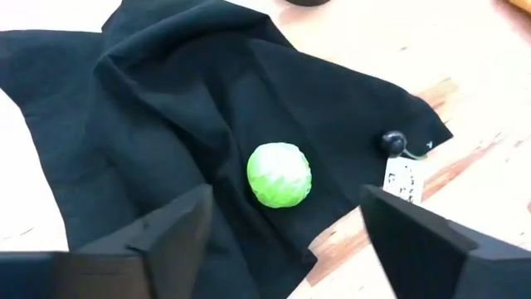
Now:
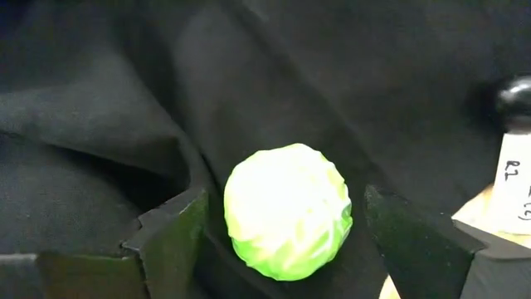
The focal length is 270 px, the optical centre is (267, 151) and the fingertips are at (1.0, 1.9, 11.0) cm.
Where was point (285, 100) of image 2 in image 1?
[282, 123]
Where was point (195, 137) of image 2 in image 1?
[234, 133]
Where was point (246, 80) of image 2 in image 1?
[264, 110]
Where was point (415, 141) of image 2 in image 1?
[343, 155]
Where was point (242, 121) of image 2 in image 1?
[259, 128]
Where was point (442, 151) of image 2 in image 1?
[357, 162]
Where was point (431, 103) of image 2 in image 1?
[352, 137]
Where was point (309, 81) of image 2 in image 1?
[295, 115]
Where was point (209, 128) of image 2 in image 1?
[242, 129]
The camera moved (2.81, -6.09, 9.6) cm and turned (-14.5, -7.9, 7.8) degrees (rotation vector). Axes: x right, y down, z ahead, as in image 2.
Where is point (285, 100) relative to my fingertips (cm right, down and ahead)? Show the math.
Match in image 1: (282, 123)
Lens distortion: small
With the camera's turn undone = (282, 123) rotated by (14.5, 7.9, -7.8) degrees = (313, 45)
Disparity in y = 45 - 100 = -55 px
Pixels from centre = 45 - 151 = -106 px
Depth = (focal length * move down - pixels from centre * move ahead) / disparity = (270 * (-6.09) - (-106) * 9.6) / (-55) = (-1644.3 - (-1017.6)) / (-55) = -626.7 / (-55) = 11.4 cm
Right of the camera = (x - centre x) * depth / focal length = (285 - 267) * 11.4 / 270 = 0.8 cm
Down from the camera = (y - centre y) * depth / focal length = (100 - 151) * 11.4 / 270 = -2.2 cm
Offset = (right, down, depth) - fingertips = (0.8, -2.2, 11.4) - (1.0, 1.9, 11.0) = (-0.2, -4.1, 0.4) cm
If I closed now, would that point be between the fingertips? no
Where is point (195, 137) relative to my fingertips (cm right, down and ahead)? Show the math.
Match in image 1: (234, 133)
Lens distortion: small
With the camera's turn undone = (234, 133) rotated by (14.5, 7.9, -7.8) degrees = (264, 65)
Disparity in y = 65 - 137 = -72 px
Pixels from centre = 65 - 151 = -86 px
Depth = (focal length * move down - pixels from centre * move ahead) / disparity = (270 * (-6.09) - (-86) * 9.6) / (-72) = (-1644.3 - (-825.6)) / (-72) = -818.7 / (-72) = 11.4 cm
Right of the camera = (x - centre x) * depth / focal length = (195 - 267) * 11.4 / 270 = -3.0 cm
Down from the camera = (y - centre y) * depth / focal length = (137 - 151) * 11.4 / 270 = -0.6 cm
Offset = (right, down, depth) - fingertips = (-3.0, -0.6, 11.4) - (1.0, 1.9, 11.0) = (-4.0, -2.5, 0.4) cm
If I closed now, would that point be between the fingertips? no
